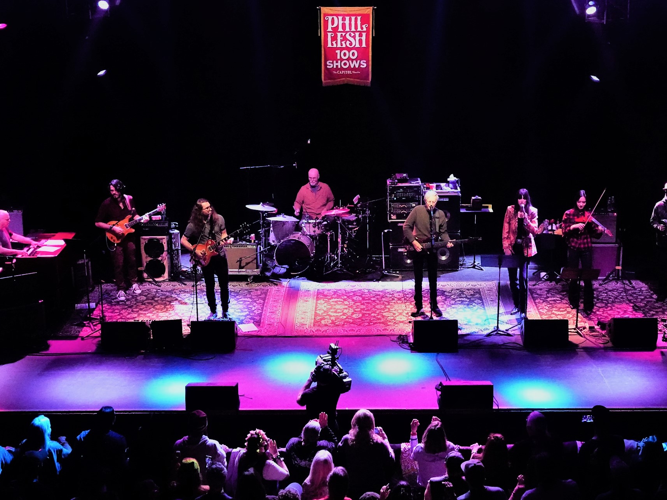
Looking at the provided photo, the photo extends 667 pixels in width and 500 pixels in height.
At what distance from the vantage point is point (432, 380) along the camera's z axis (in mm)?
8576

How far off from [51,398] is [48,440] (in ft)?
7.46

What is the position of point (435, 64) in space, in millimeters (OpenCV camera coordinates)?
(1966, -3590, 13846)

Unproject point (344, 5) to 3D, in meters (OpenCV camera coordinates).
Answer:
(0.21, -4.60, 13.52)

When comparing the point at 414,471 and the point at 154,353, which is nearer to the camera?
the point at 414,471

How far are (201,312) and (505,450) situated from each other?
21.3 feet

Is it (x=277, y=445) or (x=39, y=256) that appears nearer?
(x=277, y=445)

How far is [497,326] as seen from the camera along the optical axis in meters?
10.1

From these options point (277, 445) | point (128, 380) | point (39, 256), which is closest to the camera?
point (277, 445)

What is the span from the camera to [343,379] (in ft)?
23.1

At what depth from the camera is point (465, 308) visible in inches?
440

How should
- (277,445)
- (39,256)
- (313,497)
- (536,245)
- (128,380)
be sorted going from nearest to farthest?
1. (313,497)
2. (277,445)
3. (128,380)
4. (39,256)
5. (536,245)

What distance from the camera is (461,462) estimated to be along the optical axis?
525 centimetres

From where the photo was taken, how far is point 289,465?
6.05 m

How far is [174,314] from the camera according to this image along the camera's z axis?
11.1 metres

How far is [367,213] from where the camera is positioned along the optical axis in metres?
13.2

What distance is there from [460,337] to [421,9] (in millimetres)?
6769

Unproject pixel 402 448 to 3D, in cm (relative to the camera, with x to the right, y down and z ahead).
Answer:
(60, 174, 627)

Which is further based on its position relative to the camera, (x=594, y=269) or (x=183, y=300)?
(x=183, y=300)

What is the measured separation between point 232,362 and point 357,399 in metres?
2.03

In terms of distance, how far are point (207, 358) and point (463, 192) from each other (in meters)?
7.03

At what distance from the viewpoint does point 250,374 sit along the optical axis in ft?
29.1

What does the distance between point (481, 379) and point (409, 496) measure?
4.02m
